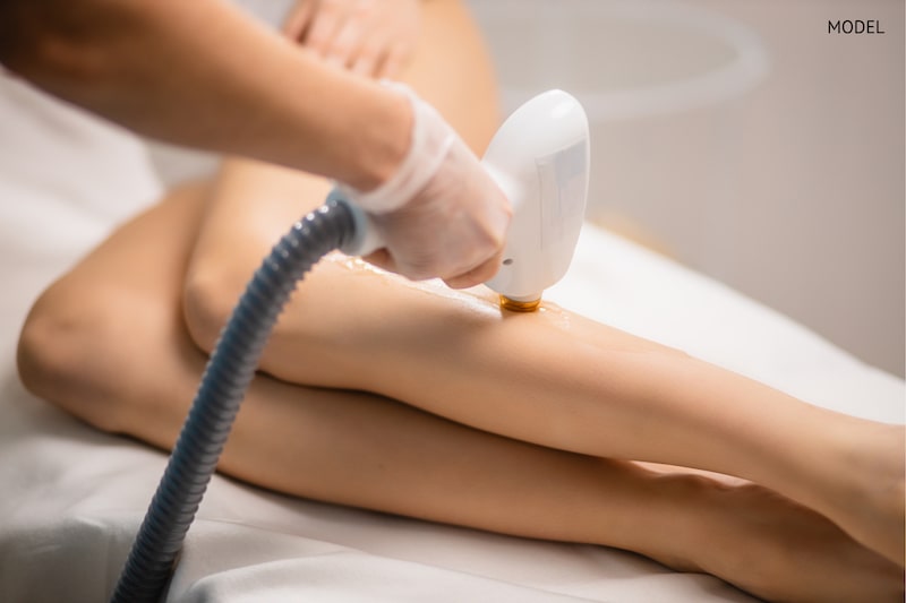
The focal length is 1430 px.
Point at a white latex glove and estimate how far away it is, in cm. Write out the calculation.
Position in the image: (438, 208)
Edges: (404, 86), (456, 287)
Span in pixels = sqrt((456 - 404)**2 + (287 - 86)**2) = 208 px
Real span ~ 15.3 cm
Depth = focal length * real span / span in pixels = 1430 * 15.3 / 208 = 105.2 cm
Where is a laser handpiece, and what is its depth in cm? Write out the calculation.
Position in the image: (532, 196)
Edges: (487, 284), (582, 110)
Span in pixels = sqrt((582 - 487)**2 + (284 - 110)**2) = 198 px
Real span ~ 15.9 cm
Depth = focal length * real span / span in pixels = 1430 * 15.9 / 198 = 114.8 cm
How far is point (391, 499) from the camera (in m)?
1.21
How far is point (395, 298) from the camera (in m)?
1.22
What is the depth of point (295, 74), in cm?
96.6
